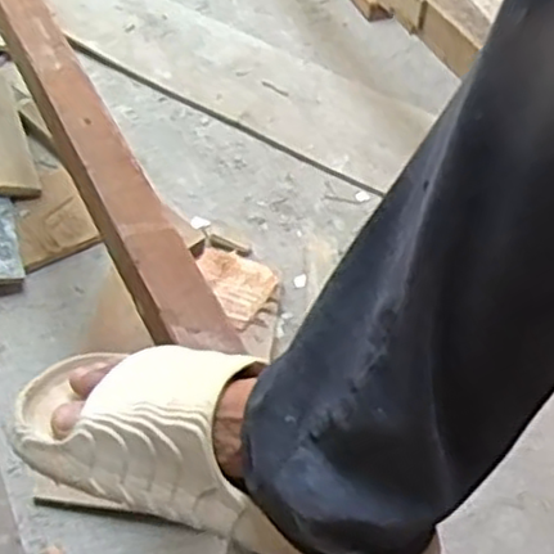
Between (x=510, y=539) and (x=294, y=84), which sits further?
(x=294, y=84)

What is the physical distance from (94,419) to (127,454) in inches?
1.19

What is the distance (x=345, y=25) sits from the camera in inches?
59.69

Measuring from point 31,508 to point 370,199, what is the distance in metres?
0.62

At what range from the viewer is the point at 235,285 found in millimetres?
1057

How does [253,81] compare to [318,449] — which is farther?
[253,81]

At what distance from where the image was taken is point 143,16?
147.9cm

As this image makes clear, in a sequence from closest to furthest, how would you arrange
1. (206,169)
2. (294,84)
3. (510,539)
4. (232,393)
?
(232,393) → (510,539) → (206,169) → (294,84)

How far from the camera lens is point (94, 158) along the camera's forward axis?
0.84 meters

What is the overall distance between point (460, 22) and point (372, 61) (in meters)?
0.35

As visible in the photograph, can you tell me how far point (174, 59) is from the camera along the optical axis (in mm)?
1367

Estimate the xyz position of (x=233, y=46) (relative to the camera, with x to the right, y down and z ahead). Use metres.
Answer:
(-0.071, -0.371, 1.422)

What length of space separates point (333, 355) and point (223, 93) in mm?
914

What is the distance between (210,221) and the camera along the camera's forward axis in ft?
3.83

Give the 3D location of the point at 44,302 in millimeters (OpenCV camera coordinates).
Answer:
(-278, 31, 1054)

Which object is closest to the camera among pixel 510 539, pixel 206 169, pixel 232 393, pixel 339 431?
pixel 339 431

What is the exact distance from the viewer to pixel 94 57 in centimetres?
140.8

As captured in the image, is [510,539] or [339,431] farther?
[510,539]

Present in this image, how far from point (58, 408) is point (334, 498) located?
19.5 cm

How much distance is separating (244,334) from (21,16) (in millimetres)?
435

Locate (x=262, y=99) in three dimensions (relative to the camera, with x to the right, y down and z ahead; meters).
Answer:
(-0.022, -0.271, 1.352)

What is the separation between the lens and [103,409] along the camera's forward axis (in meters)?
0.56

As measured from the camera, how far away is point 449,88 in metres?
1.43
